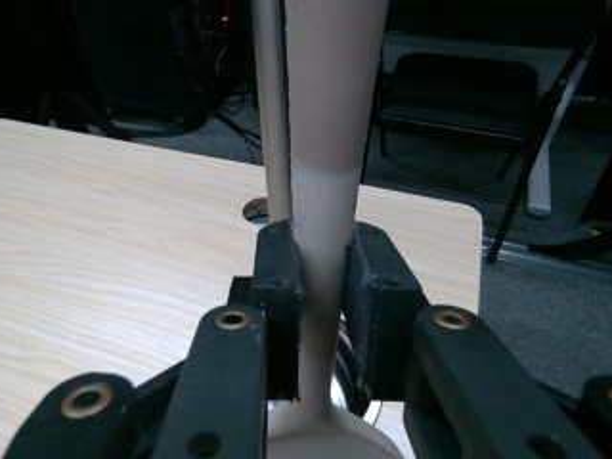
Q1. I wonder if pixel (524,266) is further away from the camera than the point located at (327,192).
A1. yes

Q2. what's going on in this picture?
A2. a black two-fingered gripper is holding a long pale object upright over a light wood-look table, with a dark chair and carpet in the background.

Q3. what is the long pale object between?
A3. the two black gripper jaws

Q4. Estimate how far from the lens pixel (440,377) is. Give it in centimeters.
A4. ~6.3 cm

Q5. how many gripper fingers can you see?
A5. there are two gripper fingers.

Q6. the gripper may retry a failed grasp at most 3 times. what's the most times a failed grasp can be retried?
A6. a failed grasp can be retried at most 3 times.

